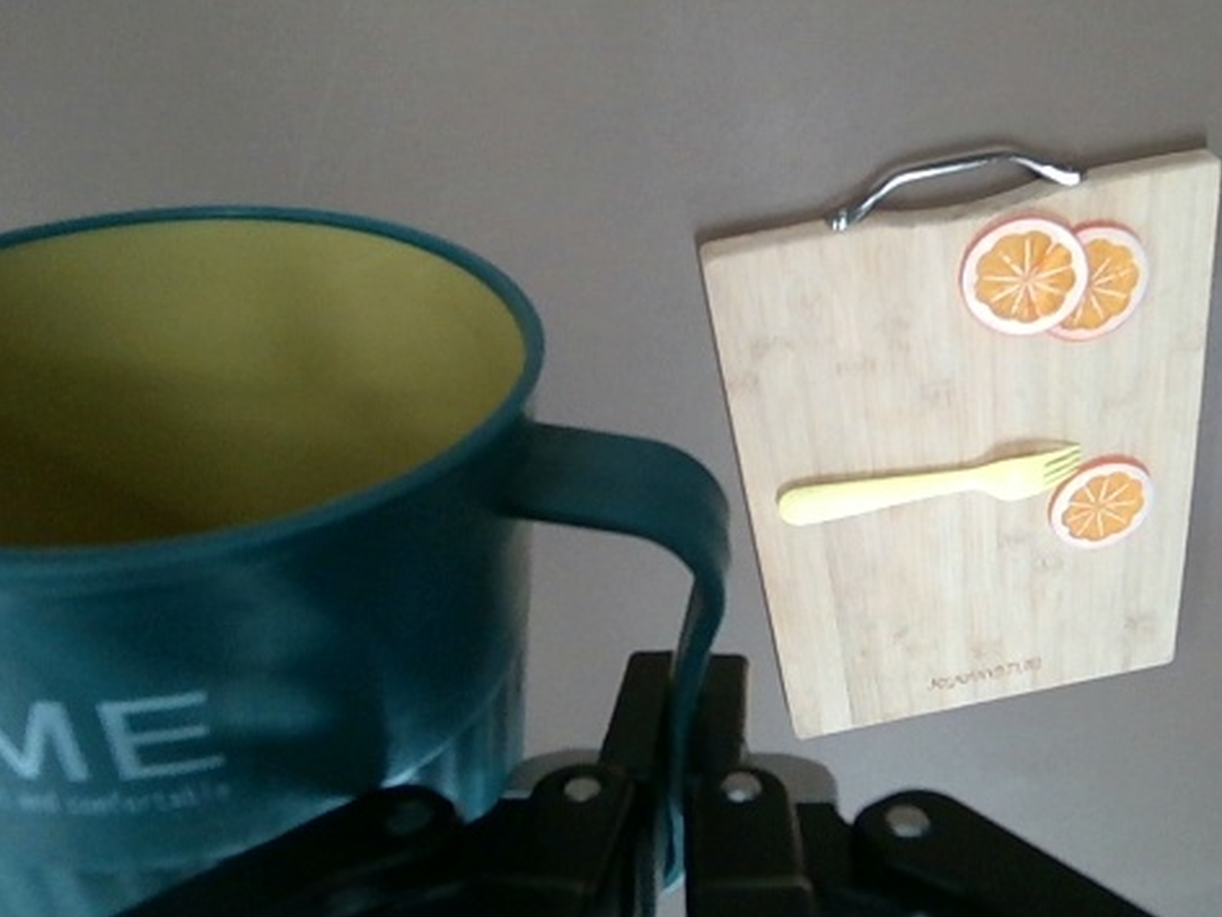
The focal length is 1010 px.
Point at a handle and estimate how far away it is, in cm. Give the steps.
Location: (829, 501)
Endpoints: (780, 510), (973, 471)
Apparent size = sqrt((973 - 780)**2 + (510 - 471)**2) = 197 px
Real size ~ 10.1 cm
Depth = focal length * real size / apparent size = 1010 * 10.1 / 197 = 51.8 cm
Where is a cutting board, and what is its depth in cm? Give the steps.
Location: (938, 604)
Endpoints: (746, 490), (1199, 405)
Apparent size = sqrt((1199 - 746)**2 + (490 - 405)**2) = 461 px
Real size ~ 23.8 cm
Depth = focal length * real size / apparent size = 1010 * 23.8 / 461 = 52.1 cm
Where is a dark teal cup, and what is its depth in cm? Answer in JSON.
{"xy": [236, 464], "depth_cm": 16.4}
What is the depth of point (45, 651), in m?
0.09
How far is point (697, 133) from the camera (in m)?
0.43
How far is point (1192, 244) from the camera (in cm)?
46.7
